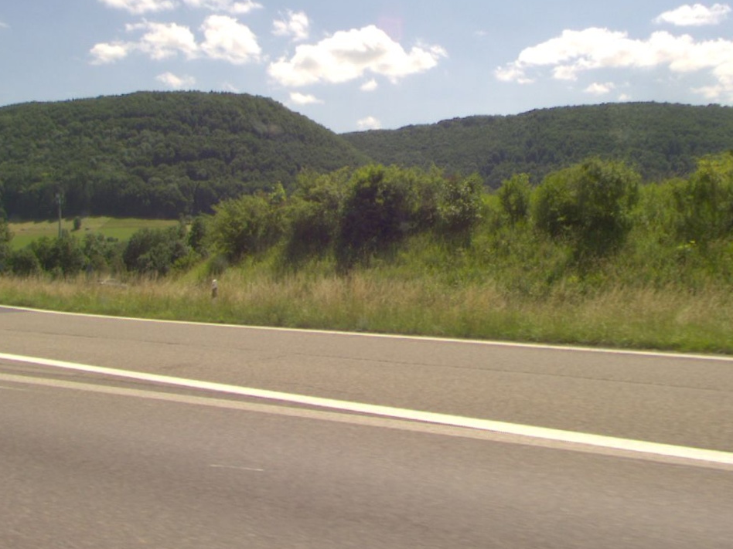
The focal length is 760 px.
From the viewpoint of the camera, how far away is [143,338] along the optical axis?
1456 centimetres

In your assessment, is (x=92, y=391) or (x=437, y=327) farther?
(x=437, y=327)

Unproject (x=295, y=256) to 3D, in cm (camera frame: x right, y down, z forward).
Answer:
(-317, -78, 3353)

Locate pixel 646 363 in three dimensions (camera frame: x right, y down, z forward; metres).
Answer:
(4.00, 1.22, 11.10)

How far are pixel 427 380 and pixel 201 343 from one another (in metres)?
5.72

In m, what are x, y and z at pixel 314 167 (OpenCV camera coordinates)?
(-2.46, -4.84, 35.27)

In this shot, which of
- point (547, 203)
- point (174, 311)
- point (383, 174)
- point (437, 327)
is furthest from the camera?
point (383, 174)

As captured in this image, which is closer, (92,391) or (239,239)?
(92,391)

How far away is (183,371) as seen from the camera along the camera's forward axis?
10008 mm

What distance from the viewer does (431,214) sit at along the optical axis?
3135cm

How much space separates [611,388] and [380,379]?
8.76 feet

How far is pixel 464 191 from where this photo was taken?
30.9 m

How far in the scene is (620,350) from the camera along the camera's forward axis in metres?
12.4

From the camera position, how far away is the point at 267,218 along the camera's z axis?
37.1m

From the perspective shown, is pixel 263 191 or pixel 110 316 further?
pixel 263 191

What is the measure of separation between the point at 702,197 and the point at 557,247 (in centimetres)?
552

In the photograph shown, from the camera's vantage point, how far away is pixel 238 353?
12.1 metres

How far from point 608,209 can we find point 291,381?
20650mm

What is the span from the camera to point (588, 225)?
28094 mm

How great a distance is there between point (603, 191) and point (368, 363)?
1872 cm

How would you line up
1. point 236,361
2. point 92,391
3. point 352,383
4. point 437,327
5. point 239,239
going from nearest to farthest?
point 92,391
point 352,383
point 236,361
point 437,327
point 239,239

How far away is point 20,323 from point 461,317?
35.6 ft

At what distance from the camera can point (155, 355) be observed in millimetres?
11749
